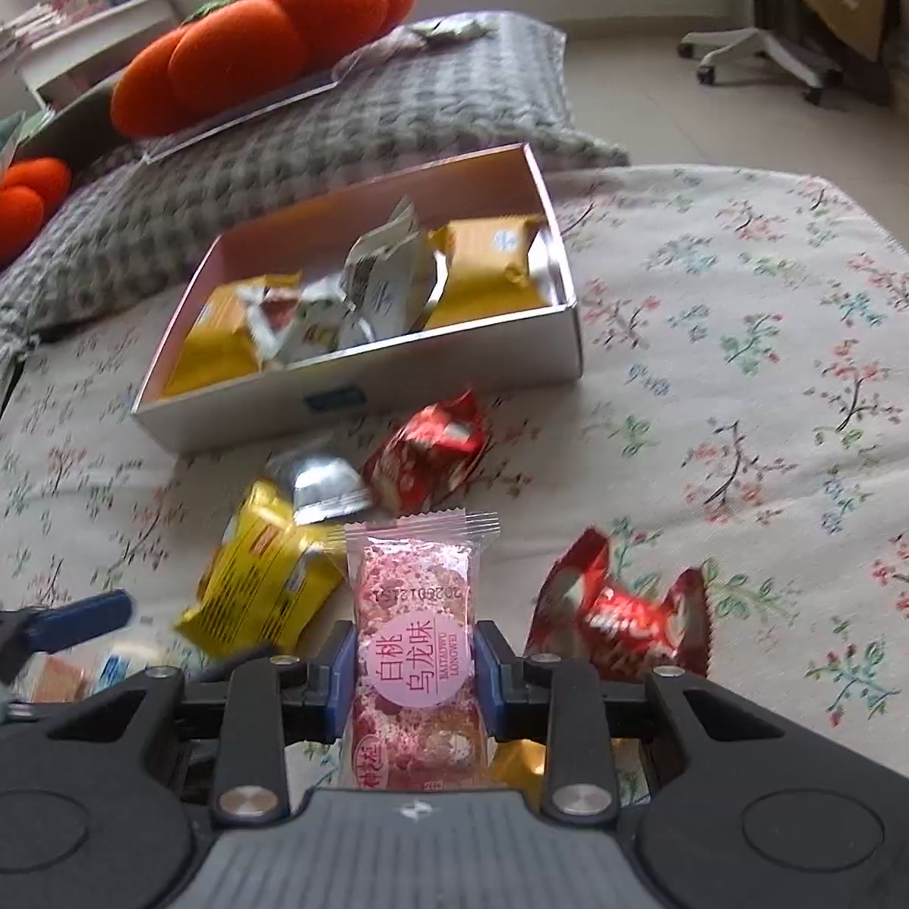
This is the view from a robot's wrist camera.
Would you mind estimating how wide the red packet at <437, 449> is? 3.5cm.
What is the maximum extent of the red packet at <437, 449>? 5.9cm.
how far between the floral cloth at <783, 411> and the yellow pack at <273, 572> 24.8cm.
